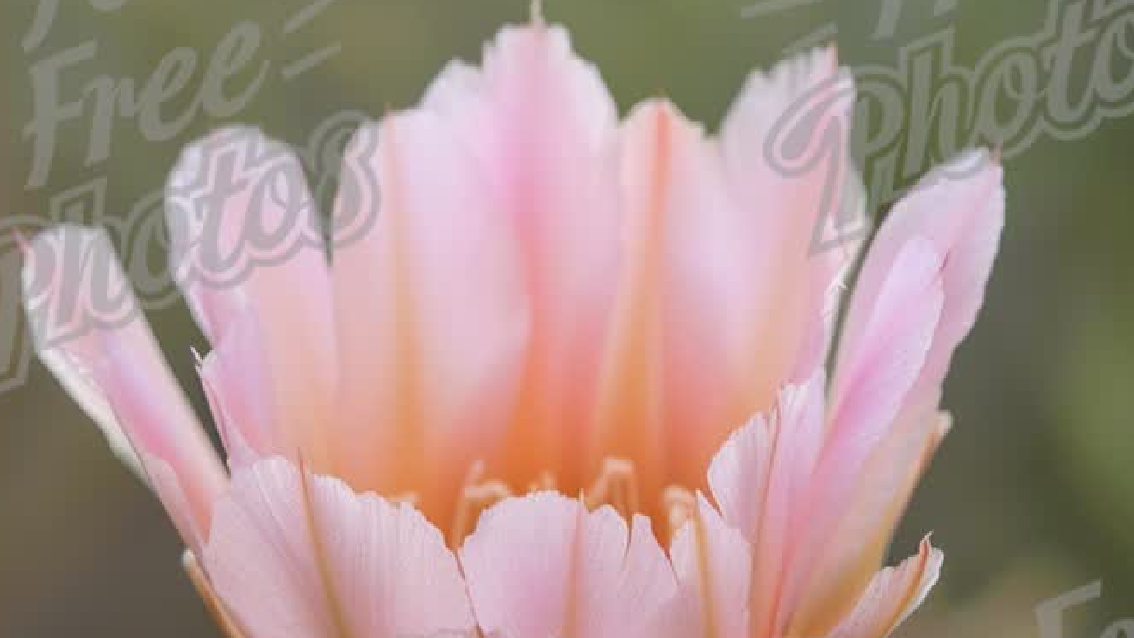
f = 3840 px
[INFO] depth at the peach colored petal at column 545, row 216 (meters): 0.286
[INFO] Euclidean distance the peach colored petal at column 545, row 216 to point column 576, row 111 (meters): 0.008
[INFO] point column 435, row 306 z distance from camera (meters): 0.281
